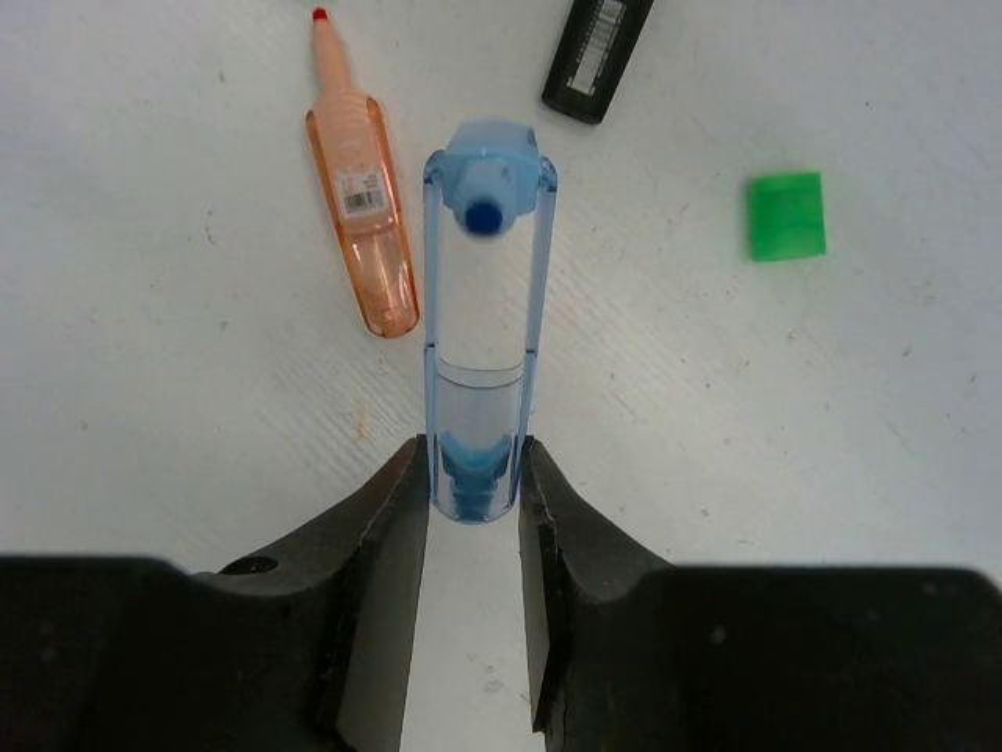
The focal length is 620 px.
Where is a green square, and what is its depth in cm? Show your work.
Location: (785, 202)
Edge pixels: (782, 174), (789, 258)
Apparent size = √((789 - 782)² + (258 - 174)²) = 84 px
True size ≈ 3.1 cm
Depth = focal length × true size / apparent size = 620 × 3.1 / 84 = 22.9 cm
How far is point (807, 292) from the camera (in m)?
0.238
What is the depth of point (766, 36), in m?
0.227
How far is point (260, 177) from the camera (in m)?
0.224
